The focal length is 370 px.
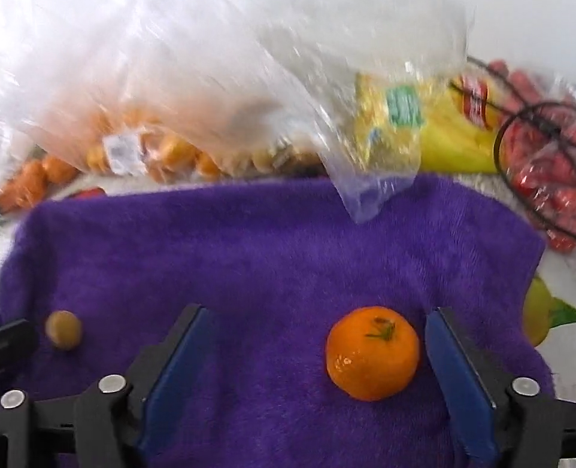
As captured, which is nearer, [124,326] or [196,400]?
[196,400]

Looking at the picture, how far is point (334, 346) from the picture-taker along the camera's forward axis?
0.158 m

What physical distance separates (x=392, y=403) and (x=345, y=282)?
78mm

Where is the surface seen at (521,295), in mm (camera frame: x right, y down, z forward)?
(131, 37, 177)

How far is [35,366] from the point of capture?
0.666ft

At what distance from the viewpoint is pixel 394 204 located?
0.702ft

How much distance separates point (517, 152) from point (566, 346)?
0.136 m

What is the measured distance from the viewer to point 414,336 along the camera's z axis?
15.8cm

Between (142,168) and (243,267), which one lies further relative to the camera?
(142,168)

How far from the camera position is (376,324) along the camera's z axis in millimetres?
156

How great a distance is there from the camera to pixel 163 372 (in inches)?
3.17

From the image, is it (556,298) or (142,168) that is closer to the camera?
(556,298)

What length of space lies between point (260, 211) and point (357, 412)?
5.44 inches

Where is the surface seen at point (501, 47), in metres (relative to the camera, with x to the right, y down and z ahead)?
(0.214, -0.189, 0.294)

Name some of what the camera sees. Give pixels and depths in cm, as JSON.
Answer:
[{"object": "orange mandarin", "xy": [371, 352], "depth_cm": 14.9}]

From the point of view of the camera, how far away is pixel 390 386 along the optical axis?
0.493 ft

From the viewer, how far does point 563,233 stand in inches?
6.85

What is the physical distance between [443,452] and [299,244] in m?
0.151
